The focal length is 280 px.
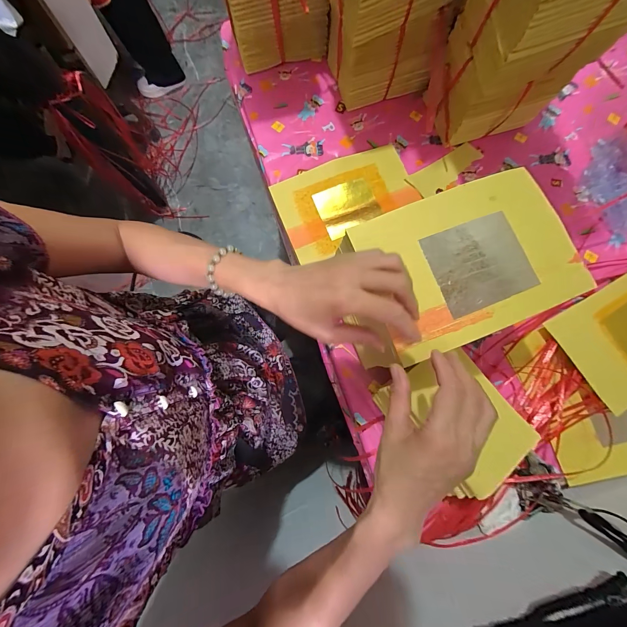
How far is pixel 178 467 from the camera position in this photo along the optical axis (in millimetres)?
239

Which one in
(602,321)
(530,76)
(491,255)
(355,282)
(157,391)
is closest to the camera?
(355,282)

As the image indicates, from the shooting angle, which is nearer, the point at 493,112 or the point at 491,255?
the point at 491,255

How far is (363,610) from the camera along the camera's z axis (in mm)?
336

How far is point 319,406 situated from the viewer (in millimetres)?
1069

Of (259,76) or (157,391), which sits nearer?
(157,391)

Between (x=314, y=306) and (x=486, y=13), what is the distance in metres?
0.44

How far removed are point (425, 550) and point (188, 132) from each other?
173.7cm

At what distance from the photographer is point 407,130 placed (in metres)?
0.52

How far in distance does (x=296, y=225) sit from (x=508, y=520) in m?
0.53

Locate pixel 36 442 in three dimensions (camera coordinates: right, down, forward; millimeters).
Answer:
(-152, 71, 154)

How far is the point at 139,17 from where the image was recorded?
4.099ft

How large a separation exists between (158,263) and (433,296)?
31.0 centimetres

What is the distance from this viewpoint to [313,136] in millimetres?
514

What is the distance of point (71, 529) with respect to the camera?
0.543 feet

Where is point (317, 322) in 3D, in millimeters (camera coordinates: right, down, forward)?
(3, 8, 251)

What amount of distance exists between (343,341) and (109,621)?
9.39 inches

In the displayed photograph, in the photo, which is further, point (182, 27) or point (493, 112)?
point (182, 27)

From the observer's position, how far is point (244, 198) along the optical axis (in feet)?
4.24

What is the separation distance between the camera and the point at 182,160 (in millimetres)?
1327

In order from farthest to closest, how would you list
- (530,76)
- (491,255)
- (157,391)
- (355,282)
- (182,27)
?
(182,27)
(530,76)
(491,255)
(157,391)
(355,282)

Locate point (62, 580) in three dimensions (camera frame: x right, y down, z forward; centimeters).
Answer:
(-14.1, 15.1, 15.9)

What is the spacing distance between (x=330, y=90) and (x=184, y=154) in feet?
3.54
